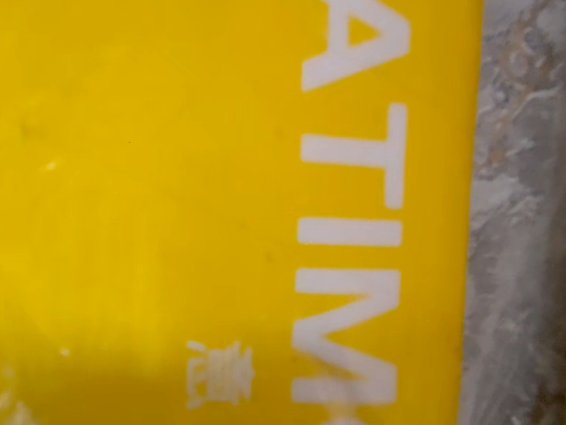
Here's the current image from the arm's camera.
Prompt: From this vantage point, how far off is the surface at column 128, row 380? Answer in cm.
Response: about 6 cm

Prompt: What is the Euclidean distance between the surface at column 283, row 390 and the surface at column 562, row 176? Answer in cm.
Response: about 7 cm

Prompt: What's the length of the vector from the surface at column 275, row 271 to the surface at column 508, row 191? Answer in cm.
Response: about 6 cm

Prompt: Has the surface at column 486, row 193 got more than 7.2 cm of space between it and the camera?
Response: yes

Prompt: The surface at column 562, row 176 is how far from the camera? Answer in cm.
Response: about 10 cm

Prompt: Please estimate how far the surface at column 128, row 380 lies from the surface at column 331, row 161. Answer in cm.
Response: about 4 cm

